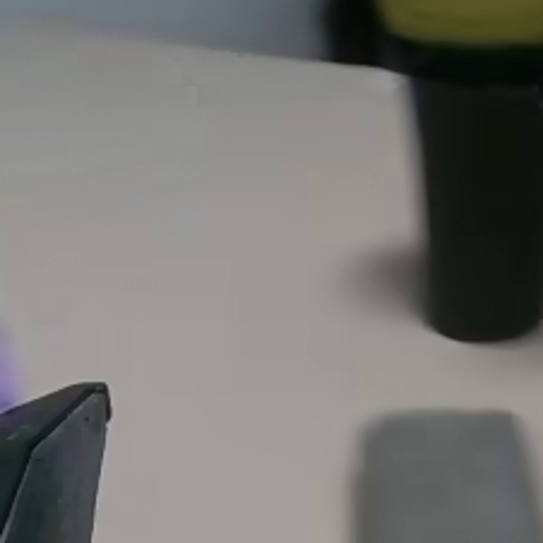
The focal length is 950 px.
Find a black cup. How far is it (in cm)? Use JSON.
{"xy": [491, 106], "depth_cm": 35.7}
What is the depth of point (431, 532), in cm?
27.5
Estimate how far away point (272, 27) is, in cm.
203.7
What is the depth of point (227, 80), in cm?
85.2
